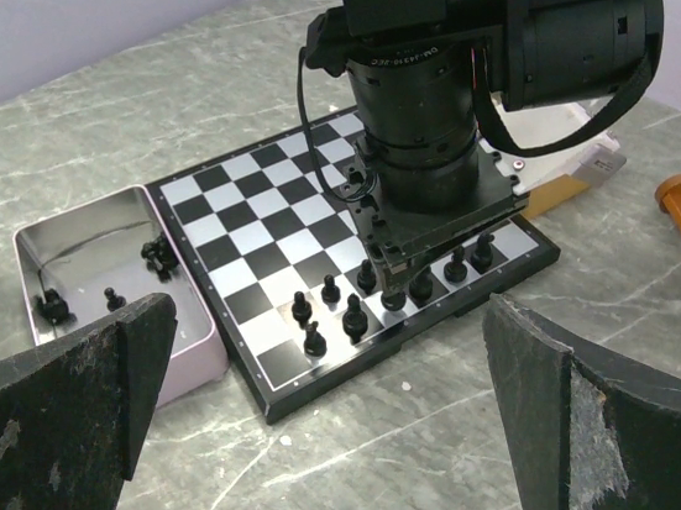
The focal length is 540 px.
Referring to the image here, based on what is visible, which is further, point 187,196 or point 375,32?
point 187,196

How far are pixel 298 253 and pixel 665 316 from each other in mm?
305

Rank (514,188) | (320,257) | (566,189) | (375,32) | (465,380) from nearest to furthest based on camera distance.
(375,32) < (514,188) < (465,380) < (320,257) < (566,189)

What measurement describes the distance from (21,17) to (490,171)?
2.132 ft

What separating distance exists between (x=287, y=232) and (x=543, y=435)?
39.1 cm

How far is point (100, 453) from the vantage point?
0.107 metres

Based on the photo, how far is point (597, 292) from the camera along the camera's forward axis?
44.5 cm

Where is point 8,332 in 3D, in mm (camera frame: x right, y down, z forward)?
(-275, 64, 445)

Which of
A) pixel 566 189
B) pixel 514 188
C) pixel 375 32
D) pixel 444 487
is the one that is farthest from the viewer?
pixel 566 189

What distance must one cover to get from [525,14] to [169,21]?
28.69 inches

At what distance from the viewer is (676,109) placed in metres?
0.606

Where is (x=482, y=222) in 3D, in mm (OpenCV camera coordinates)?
(82, -19, 308)

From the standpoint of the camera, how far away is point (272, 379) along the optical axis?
388mm

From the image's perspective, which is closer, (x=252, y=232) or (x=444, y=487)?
(x=444, y=487)

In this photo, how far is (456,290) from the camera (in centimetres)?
43.2

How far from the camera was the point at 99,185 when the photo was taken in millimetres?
560

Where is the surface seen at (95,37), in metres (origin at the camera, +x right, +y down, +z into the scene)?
(-0.340, -0.302, 0.736)

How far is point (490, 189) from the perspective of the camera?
0.296m

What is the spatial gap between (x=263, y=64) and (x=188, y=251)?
0.341m

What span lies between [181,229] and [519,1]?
37.0 centimetres

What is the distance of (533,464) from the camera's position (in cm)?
11.1

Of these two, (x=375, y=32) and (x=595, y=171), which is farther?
(x=595, y=171)

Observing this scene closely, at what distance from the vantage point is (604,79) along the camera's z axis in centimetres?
21.5
